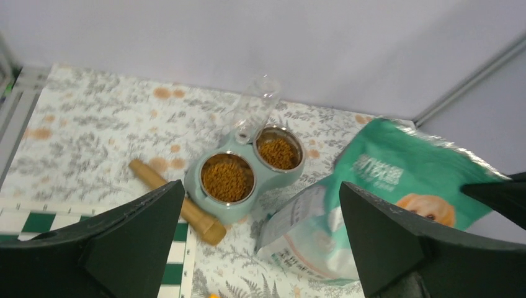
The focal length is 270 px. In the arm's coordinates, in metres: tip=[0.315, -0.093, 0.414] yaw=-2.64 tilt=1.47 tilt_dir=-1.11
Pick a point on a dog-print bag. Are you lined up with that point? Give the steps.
Dog-print bag: pixel (401, 162)
Spot straight below the gripper: (182, 282)
Offset right in the image ≈ 0.206 m
Offset up in the image ≈ 0.099 m
Image right, in the arm's axes = (cos(yaw), sin(yaw)) = (cos(-2.64), sin(-2.64)) = (-0.877, -0.481)
Image up, in the arm's axes = (-sin(yaw), cos(yaw)) = (0.481, -0.877)
Move = offset right × image right + offset up × image up = 0.206 × (-0.877, -0.481) + 0.099 × (0.481, -0.877) = (-0.133, -0.186) m
Target = tip + move = (0.315, -0.093) + (-0.133, -0.186) = (0.182, -0.279) m
Length of the move = √((-0.133)² + (-0.186)²) = 0.229 m
Lined up (within 0.02 m)? 0.229 ≥ 0.02, so no
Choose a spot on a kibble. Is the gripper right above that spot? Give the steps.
Kibble: pixel (223, 175)
Spot straight below the gripper: (182, 282)
Offset right in the image ≈ 0.049 m
Offset up in the image ≈ 0.205 m
Image right, in the arm's axes = (cos(yaw), sin(yaw)) = (cos(-2.64), sin(-2.64)) = (-0.877, -0.481)
Image up, in the arm's axes = (-sin(yaw), cos(yaw)) = (0.481, -0.877)
Move = offset right × image right + offset up × image up = 0.049 × (-0.877, -0.481) + 0.205 × (0.481, -0.877) = (0.056, -0.203) m
Target = tip + move = (0.315, -0.093) + (0.056, -0.203) = (0.371, -0.296) m
Length of the move = √(0.056² + (-0.203)²) = 0.211 m
Lined up (within 0.02 m)? 0.211 ≥ 0.02, so no
